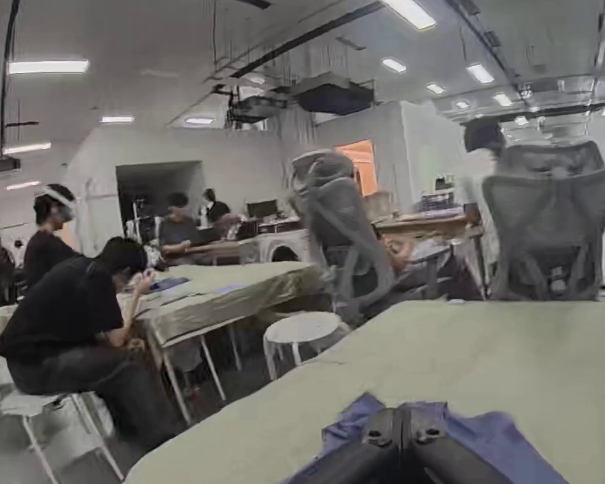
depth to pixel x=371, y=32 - 6.73 m.
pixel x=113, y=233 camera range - 5.71 m.
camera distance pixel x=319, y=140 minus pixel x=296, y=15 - 2.30 m.
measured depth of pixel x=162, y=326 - 1.45 m.
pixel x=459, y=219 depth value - 1.75 m.
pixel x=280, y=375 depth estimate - 1.38 m.
